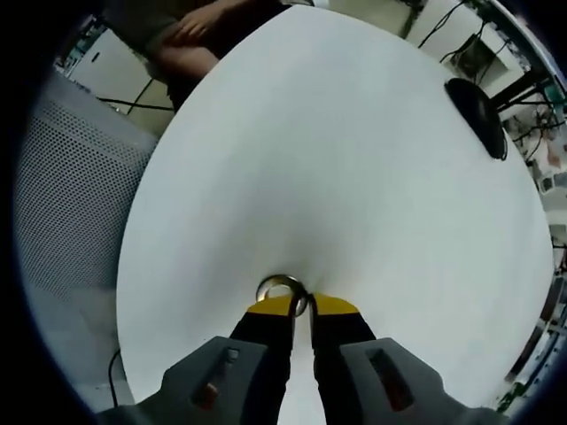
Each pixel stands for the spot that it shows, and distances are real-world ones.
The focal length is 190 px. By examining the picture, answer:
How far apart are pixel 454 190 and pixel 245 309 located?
0.21m

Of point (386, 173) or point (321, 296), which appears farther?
point (386, 173)

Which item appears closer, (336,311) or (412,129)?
(336,311)

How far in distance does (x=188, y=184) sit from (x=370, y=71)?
0.19m

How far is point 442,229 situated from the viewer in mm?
127

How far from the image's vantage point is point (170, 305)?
12.2cm

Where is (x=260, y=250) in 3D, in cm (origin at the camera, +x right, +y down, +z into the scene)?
(-2.5, 2.6, 12.6)

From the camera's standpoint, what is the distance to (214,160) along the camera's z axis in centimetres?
12.9

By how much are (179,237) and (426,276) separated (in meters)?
0.20

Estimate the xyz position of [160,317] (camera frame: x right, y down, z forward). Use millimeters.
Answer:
(-129, 100, 121)

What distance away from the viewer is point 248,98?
13.2 centimetres

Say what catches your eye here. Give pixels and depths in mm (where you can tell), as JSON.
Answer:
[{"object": "black mouse", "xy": [477, 113]}, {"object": "white table", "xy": [355, 159], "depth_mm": 129}, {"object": "washer", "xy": [281, 289], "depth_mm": 123}]

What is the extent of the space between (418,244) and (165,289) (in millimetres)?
215

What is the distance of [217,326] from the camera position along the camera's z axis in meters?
0.12

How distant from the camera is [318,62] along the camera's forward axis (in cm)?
13.4

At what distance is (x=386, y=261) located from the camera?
0.12 m

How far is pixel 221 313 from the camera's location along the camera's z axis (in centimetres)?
12.3
